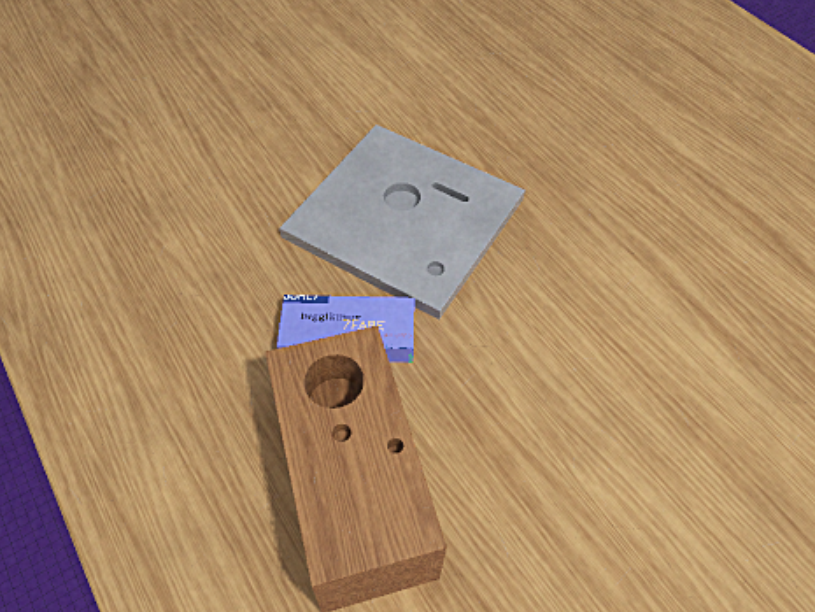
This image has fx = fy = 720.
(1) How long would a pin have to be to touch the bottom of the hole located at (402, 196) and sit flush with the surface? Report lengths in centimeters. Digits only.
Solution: 1.1
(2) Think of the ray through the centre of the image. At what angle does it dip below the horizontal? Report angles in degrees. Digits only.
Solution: 57
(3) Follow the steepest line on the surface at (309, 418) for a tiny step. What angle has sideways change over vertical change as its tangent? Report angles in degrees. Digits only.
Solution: 90
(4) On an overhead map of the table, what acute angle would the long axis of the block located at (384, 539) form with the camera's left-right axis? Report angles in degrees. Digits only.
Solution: 74
